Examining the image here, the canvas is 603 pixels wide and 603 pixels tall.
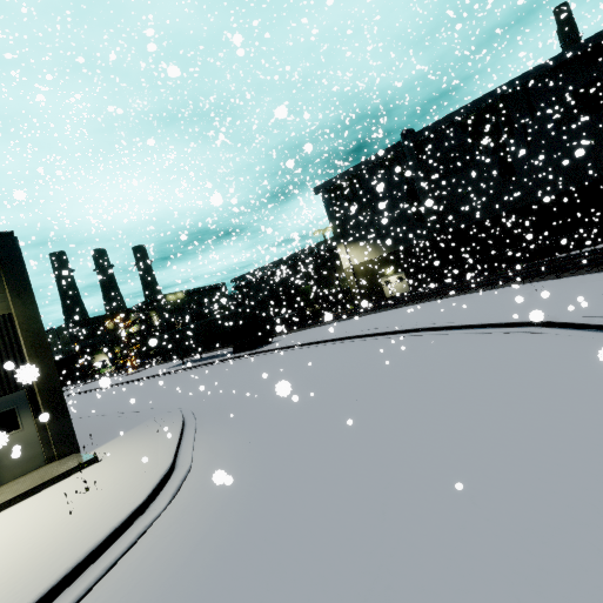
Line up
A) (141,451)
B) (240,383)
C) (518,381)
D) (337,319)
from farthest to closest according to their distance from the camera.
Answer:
(337,319), (240,383), (141,451), (518,381)

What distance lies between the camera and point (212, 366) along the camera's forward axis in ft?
102

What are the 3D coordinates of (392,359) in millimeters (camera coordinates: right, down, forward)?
(3284, 2116, 14006)

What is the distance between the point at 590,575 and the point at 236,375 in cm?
1927

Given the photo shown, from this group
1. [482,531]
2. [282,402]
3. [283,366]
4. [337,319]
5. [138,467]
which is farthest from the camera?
[337,319]

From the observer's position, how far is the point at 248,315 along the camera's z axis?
30.5 m

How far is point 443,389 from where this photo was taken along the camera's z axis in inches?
363

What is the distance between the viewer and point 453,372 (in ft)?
34.0

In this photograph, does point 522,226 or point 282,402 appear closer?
point 282,402

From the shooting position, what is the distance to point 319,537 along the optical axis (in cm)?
506

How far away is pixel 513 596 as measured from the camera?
3.49m

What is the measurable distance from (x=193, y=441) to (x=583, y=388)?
31.1 ft

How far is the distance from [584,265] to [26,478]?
25.1 meters

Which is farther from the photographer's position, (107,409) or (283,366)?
(107,409)

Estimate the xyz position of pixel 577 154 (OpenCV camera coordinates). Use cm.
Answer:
(471, -252, 664)

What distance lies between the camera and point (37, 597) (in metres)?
5.04

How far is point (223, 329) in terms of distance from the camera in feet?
107

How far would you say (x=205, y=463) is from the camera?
904 cm

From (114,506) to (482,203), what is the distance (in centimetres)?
3929

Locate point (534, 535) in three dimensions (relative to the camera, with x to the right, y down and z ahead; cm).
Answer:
(242, 245, 409)

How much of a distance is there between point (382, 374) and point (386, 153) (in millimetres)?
34608

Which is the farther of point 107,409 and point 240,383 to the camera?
point 107,409

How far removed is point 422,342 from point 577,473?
1045 centimetres
